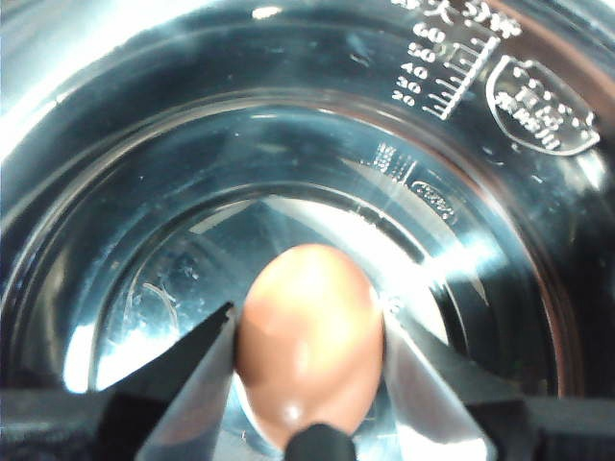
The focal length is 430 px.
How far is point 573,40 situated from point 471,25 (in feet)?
0.066

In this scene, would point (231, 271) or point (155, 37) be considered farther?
point (231, 271)

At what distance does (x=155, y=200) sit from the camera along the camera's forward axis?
0.149 m

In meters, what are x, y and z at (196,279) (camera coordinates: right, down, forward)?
(-0.044, 0.019, 0.161)

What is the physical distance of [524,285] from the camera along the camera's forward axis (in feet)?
0.436

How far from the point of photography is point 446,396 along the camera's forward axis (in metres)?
0.093

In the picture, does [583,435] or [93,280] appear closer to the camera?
[583,435]

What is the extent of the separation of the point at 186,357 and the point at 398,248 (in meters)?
0.087

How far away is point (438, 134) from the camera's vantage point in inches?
5.08

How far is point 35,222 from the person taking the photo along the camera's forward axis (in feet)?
0.397

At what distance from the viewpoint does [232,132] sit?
0.142 m

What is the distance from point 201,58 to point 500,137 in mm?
81

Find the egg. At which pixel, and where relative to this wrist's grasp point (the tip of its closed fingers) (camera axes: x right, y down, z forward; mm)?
[307, 336], offset (-2, 2, -21)

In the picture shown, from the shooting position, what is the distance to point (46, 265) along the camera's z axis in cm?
13.1

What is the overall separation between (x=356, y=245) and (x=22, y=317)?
0.358ft

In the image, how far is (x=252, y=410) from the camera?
0.394ft

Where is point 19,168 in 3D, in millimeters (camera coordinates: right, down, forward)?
(-73, -15, 108)

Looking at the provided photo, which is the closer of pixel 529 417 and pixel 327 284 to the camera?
pixel 529 417
